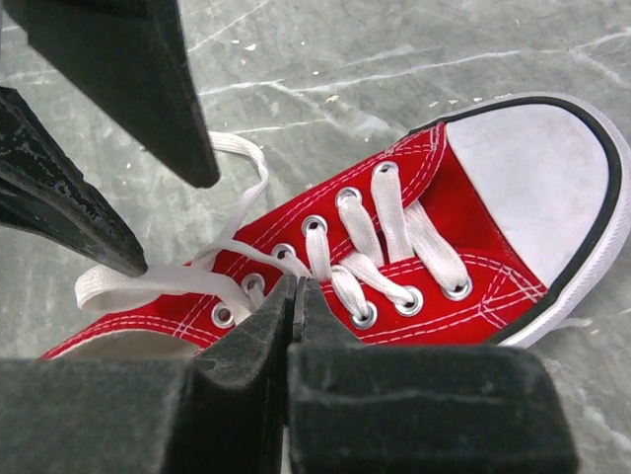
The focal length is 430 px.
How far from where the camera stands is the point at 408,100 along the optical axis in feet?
0.677

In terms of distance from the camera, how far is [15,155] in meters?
0.081

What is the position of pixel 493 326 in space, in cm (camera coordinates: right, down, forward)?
(5.7, 2.8, 13.6)

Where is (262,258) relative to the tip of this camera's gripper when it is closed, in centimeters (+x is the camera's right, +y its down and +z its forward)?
(-1.4, -1.0, 0.8)

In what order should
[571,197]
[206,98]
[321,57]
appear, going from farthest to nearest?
1. [206,98]
2. [321,57]
3. [571,197]

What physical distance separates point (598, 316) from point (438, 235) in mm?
73

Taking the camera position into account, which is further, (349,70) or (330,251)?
(349,70)

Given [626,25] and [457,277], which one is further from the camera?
[626,25]

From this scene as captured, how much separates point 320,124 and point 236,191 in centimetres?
5.6

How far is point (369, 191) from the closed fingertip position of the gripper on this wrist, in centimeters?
4.2

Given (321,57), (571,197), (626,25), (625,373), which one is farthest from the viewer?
(321,57)

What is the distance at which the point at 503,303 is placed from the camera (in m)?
0.134

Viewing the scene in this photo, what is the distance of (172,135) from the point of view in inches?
5.02

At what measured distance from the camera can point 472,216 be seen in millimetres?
140

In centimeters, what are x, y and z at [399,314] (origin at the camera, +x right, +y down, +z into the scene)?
(2.8, 2.5, 14.0)

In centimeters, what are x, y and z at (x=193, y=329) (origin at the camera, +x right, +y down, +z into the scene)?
(-4.4, 3.4, 15.6)

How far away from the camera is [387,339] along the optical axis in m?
0.140

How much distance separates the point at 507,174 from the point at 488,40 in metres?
0.099

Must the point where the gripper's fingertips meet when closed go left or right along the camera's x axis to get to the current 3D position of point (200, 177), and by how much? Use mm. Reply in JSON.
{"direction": "left", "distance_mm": 32}

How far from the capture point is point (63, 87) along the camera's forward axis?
0.986 ft

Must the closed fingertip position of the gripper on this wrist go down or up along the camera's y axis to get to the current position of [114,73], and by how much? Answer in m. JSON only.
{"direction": "up", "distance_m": 0.063}

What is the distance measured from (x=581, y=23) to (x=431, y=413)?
22.0 centimetres

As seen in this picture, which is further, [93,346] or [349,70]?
[349,70]

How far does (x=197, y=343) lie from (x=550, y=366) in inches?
5.14

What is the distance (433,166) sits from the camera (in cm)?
14.6

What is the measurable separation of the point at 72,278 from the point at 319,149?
0.163 meters

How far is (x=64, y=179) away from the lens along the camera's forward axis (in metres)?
0.090
